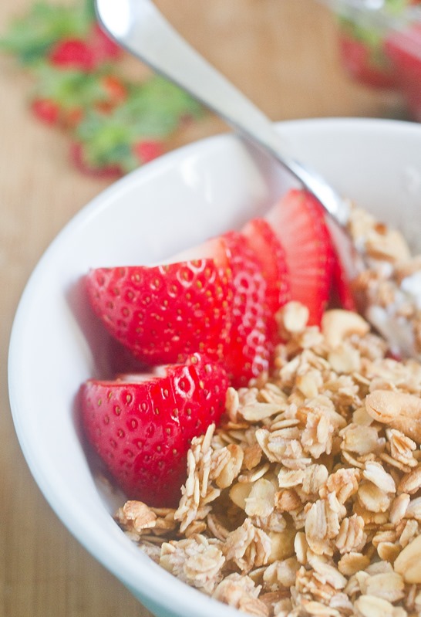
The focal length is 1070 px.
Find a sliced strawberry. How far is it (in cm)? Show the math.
Location: (153, 425)
Edges: (109, 471), (210, 363)
Apparent span = √((210 - 109)² + (471 - 363)²) = 148 px
True span ≈ 2.5 cm
Distance = focal length · true span / apparent span = 1070 · 2.5 / 148 = 18.1 cm
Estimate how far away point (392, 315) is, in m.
0.216
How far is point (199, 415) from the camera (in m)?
0.184
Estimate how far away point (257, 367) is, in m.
0.205
